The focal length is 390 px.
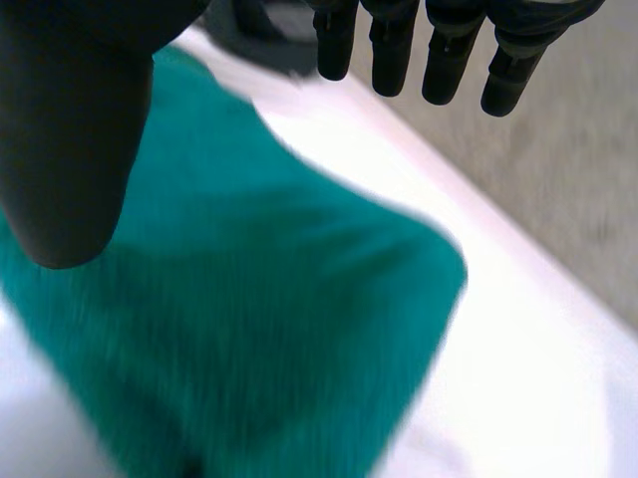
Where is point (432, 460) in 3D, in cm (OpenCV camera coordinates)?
(5.4, 10.4, 18.0)

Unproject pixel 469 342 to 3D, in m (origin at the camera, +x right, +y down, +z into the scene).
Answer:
(0.106, 0.073, 0.269)

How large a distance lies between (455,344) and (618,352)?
0.314 meters

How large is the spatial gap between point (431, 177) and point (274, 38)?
26.6 cm

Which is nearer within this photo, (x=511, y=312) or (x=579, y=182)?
(x=511, y=312)

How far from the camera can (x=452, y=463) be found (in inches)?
7.25

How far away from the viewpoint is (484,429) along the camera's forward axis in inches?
8.40

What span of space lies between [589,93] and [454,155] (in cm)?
20.5

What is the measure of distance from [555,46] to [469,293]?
0.462 metres

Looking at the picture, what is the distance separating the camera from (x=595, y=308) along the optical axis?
525mm

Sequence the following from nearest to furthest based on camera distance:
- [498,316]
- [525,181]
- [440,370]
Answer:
[440,370] → [498,316] → [525,181]

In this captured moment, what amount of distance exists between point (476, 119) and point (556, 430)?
521 mm

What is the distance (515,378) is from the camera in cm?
26.7

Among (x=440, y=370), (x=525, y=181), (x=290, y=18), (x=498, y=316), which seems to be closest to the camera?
(x=440, y=370)

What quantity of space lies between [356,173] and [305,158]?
0.198ft

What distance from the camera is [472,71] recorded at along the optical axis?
0.643 metres

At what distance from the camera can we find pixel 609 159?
53.8cm

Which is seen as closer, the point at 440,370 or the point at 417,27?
the point at 440,370

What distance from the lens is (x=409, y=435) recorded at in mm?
185

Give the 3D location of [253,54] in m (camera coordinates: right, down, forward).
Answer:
(-0.070, -0.204, 0.440)

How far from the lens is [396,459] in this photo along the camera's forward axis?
172 millimetres

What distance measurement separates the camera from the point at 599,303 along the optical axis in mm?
558

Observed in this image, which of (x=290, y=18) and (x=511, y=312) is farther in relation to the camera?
(x=290, y=18)
